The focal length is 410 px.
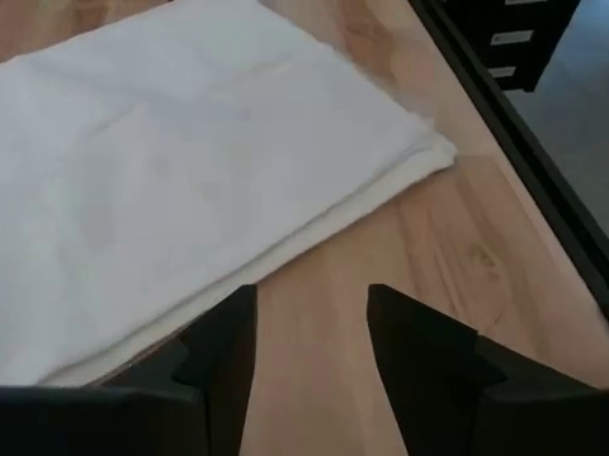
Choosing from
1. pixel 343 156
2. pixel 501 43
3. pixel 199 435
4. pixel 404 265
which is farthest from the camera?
pixel 501 43

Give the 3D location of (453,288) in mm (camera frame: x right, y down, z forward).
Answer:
(57, 23, 163)

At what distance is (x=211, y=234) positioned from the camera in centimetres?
18.0

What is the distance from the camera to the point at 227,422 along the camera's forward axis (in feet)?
0.23

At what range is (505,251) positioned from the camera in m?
0.17

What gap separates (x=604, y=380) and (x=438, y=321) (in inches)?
3.89

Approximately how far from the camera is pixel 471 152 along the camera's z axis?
0.21 m

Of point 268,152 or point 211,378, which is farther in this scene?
point 268,152

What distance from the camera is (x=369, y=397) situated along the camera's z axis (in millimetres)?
137

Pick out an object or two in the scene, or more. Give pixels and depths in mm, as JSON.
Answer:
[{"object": "folded white napkin", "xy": [145, 165], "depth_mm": 208}, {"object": "black frame rail", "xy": [525, 152], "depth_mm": 216}]

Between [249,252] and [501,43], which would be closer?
[249,252]

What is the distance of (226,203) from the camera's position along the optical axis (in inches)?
7.52

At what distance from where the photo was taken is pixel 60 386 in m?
0.14

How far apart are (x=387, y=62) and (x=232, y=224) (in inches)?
6.09

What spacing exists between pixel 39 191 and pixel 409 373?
196mm

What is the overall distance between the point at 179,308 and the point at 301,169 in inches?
3.55

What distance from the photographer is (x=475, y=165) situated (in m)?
0.20

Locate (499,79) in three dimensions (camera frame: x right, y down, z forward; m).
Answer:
(0.242, -0.186, 0.529)
